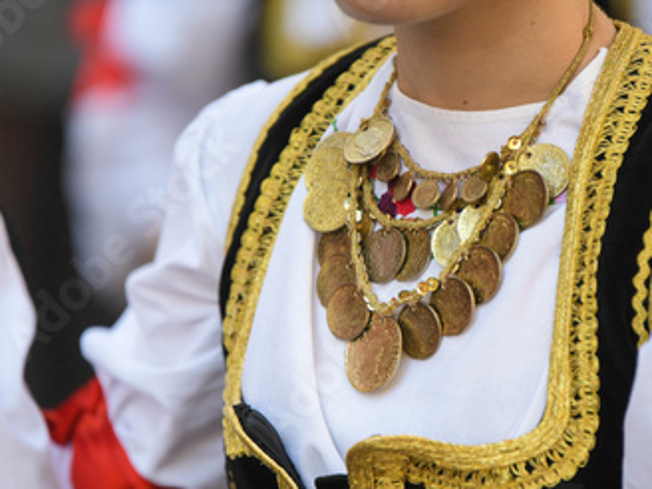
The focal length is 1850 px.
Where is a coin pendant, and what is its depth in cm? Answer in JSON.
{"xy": [374, 354], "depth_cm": 102.5}
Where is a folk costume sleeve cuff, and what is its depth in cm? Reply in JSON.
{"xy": [124, 488], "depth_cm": 120.6}
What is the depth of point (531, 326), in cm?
99.4
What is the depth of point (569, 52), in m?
1.03
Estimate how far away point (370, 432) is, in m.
1.01
